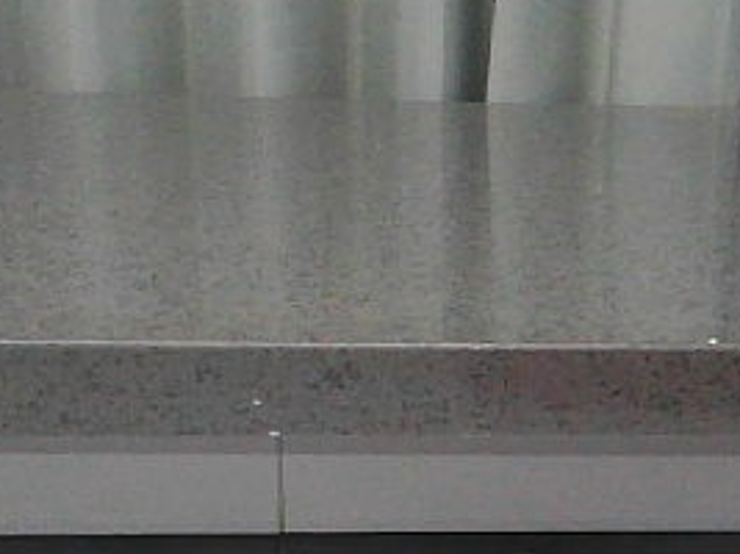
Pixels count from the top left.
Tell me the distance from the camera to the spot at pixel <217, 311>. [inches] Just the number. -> 23.3
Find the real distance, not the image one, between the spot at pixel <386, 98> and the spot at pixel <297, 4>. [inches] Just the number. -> 4.4
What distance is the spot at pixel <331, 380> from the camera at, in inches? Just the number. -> 21.6
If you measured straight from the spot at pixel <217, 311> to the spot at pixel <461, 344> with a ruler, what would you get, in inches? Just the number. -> 4.4
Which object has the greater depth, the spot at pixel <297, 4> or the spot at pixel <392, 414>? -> spot at pixel <297, 4>
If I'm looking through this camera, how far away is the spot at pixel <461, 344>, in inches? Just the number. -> 21.5
